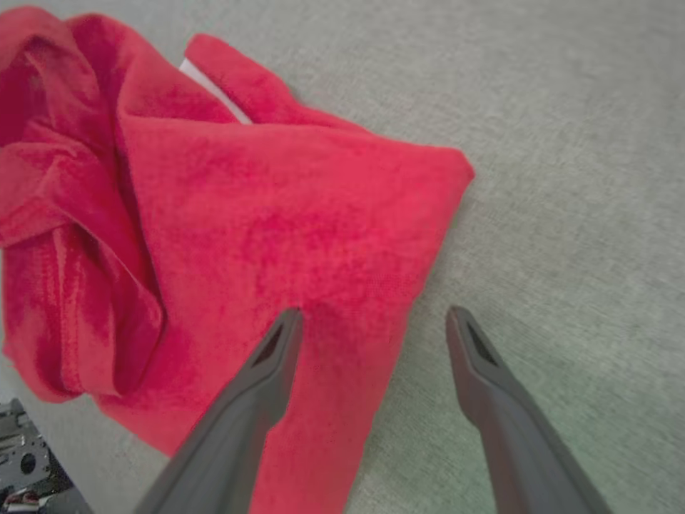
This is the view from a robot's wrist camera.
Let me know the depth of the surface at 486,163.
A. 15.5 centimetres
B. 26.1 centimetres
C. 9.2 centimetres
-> A.
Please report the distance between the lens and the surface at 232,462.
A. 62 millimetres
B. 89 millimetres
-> A.
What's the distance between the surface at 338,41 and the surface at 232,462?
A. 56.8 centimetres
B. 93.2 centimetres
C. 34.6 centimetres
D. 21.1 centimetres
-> D.
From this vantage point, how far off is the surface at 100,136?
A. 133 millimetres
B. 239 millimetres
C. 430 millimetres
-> A.
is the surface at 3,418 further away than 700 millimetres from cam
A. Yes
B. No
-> B.
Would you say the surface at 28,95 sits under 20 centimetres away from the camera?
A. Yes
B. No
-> A.
